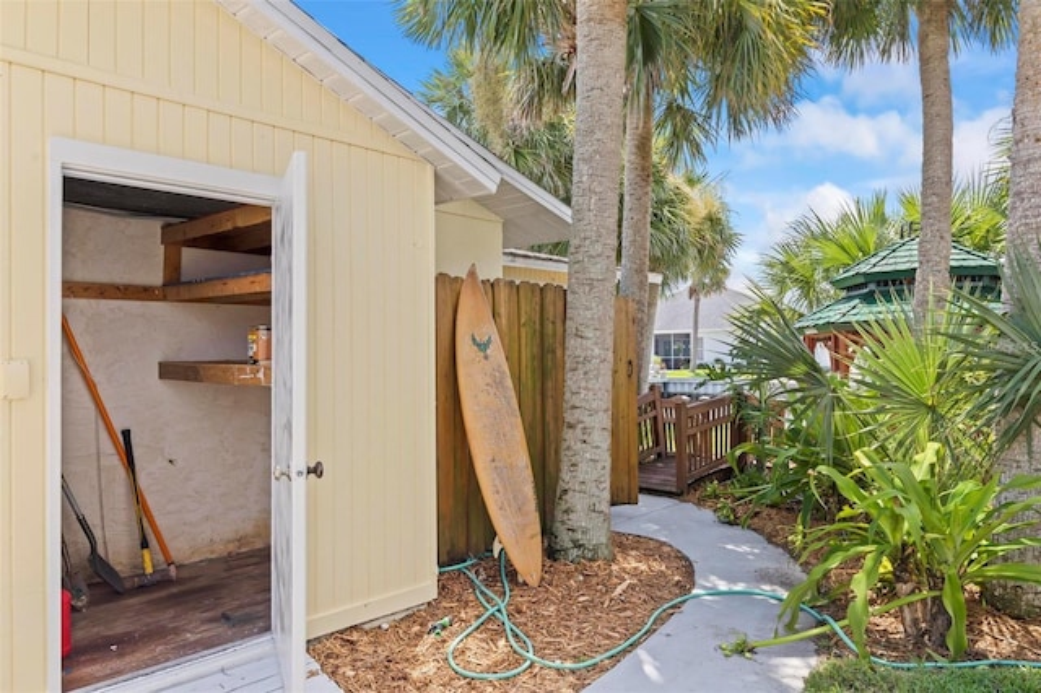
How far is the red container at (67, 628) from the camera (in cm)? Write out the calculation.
Opposite edges: (66, 589), (66, 658)
Actual size ≈ 33.1 cm
Size in the image = 658 − 589 = 69 px
Focal length ≈ 630 px
Depth = focal length × actual size ÷ size in the image = 630 × 33.1 ÷ 69 = 302.2 cm
